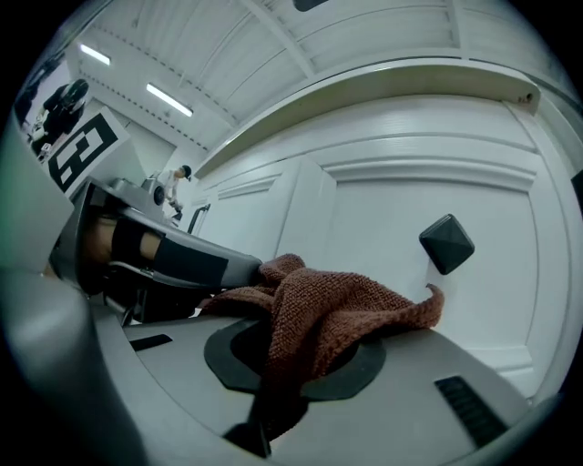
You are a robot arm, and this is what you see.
| proximity winner pixel (236, 111) vs pixel (353, 196) | Pixel (353, 196). |
| pixel (394, 146) camera distance | 4.0 inches. |
| sensor-to-pixel (241, 157) distance | 12.1 inches. |
| distance to pixel (322, 164) minus distance to pixel (325, 303) | 2.9 inches. |
| pixel (257, 182) range from camera | 8.3 inches. |
| measured distance pixel (257, 182) to pixel (241, 157) | 6.4 inches. |
| measured distance pixel (236, 111) to pixel (322, 164) | 124.8 inches. |
